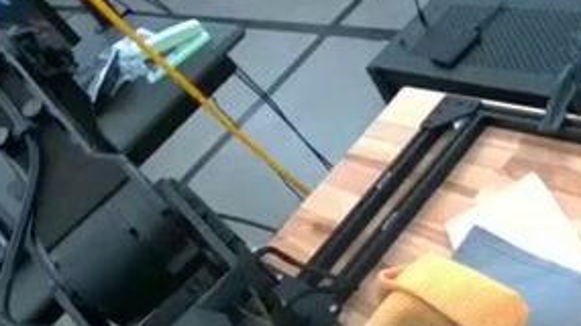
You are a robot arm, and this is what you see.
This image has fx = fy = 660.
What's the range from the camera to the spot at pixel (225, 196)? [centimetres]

275cm or so.

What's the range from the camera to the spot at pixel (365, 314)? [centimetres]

72cm or so.

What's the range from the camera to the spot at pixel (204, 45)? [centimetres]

113cm or so.

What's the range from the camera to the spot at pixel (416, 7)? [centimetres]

314cm or so.

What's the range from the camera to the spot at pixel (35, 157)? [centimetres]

37cm or so.

